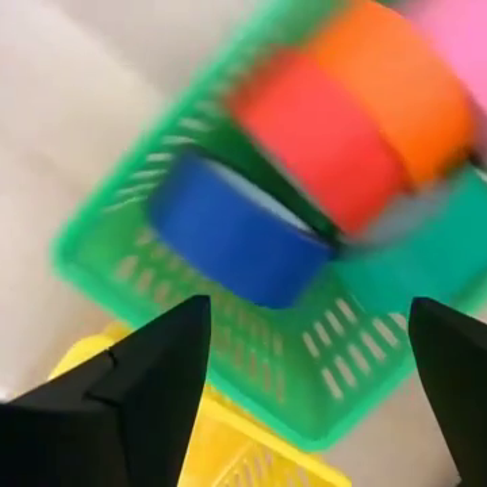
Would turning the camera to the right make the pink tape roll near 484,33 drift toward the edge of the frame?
no

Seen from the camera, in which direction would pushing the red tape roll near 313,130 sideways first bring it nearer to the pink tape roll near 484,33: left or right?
right

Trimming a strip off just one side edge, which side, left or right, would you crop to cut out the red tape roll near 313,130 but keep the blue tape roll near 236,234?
right

